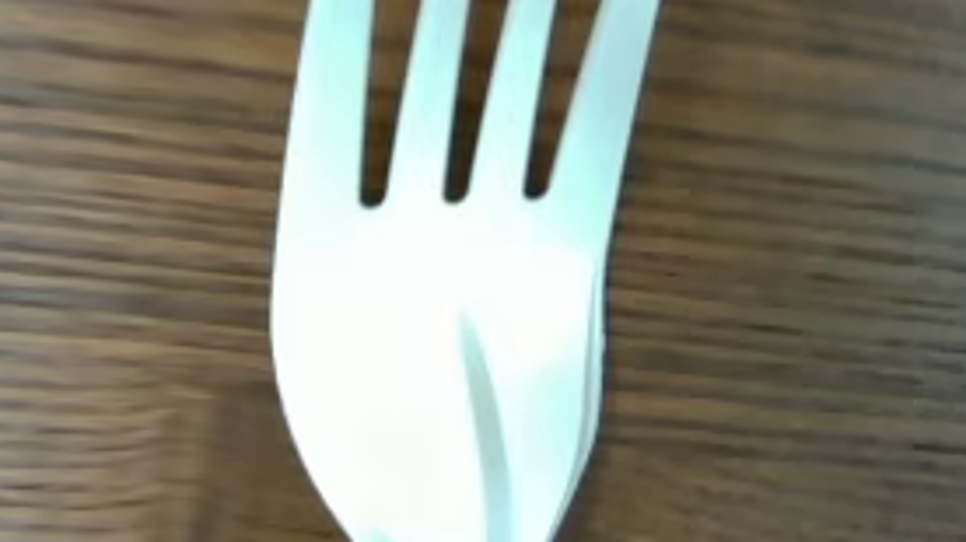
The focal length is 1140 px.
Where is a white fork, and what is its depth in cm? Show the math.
Pixel: (439, 295)
Edge pixels: (274, 271), (601, 331)
Apparent size = sqrt((601 - 274)**2 + (331 - 271)**2) = 332 px
Real size ~ 2.7 cm
Distance = focal length * real size / apparent size = 1140 * 2.7 / 332 = 9.3 cm
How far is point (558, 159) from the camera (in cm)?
9.2
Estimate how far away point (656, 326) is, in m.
0.097
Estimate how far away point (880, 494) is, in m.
0.104
